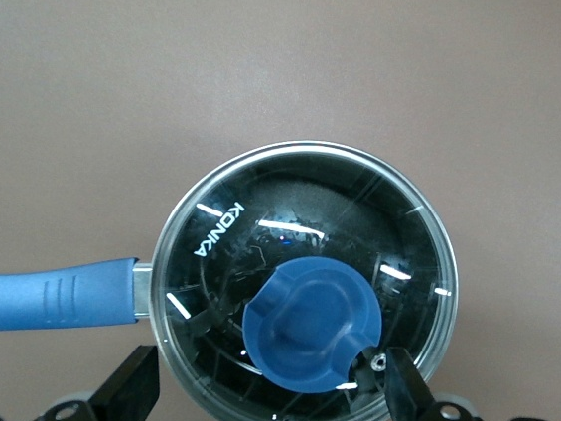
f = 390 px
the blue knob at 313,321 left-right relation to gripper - right
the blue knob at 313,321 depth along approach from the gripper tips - 0.4 inches
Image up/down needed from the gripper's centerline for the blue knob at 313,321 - up
